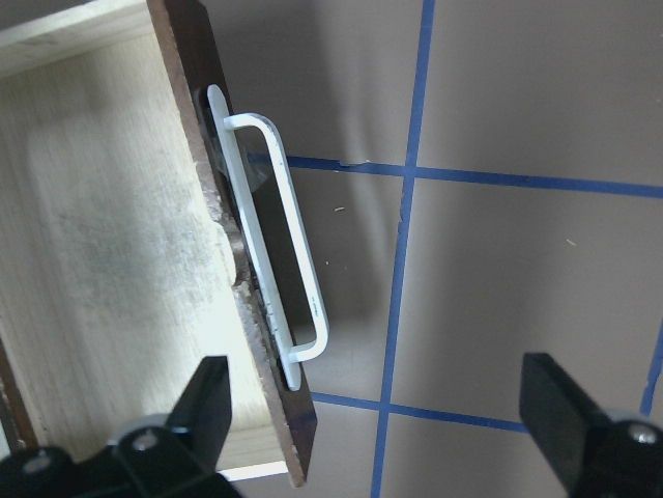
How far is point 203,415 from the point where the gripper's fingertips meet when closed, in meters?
0.061

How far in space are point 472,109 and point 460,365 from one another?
236 mm

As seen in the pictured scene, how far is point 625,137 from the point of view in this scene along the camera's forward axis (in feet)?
1.299

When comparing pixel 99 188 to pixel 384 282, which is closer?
pixel 99 188

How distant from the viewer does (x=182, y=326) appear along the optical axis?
0.366 metres

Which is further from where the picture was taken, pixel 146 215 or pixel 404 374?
pixel 404 374

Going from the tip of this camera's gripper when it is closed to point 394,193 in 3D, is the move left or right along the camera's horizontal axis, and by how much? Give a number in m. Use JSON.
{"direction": "right", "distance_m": 0.038}

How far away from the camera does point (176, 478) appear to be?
0.084 m

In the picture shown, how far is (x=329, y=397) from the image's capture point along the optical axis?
0.495 meters

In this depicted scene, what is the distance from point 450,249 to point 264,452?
23.2cm

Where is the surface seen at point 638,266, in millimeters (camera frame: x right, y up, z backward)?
(258, -16, -417)

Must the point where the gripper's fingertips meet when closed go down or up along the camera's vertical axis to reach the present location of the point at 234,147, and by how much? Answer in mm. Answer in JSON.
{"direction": "up", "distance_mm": 101}

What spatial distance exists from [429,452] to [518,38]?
393 millimetres

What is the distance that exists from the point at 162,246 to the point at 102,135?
88 mm

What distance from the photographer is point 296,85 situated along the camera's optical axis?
0.430m

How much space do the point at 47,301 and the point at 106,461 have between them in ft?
1.073

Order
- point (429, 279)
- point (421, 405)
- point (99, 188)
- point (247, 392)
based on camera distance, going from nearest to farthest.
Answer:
point (99, 188) → point (247, 392) → point (429, 279) → point (421, 405)

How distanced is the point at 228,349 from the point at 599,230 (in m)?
0.324

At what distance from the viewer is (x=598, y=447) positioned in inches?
4.07

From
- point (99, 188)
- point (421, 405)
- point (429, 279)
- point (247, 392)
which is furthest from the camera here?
point (421, 405)

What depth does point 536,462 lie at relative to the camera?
47.4 centimetres

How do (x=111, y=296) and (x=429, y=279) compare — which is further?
(x=429, y=279)

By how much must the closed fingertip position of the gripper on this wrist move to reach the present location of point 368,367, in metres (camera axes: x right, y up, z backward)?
(0.017, -0.081, -0.321)

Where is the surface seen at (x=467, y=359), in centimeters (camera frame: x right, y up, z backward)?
(12.2, -10.7, -46.2)

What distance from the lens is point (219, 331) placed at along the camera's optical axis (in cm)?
36.4

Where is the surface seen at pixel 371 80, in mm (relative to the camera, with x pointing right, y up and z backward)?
(27, 144, -419)

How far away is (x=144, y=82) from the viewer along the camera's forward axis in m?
0.330
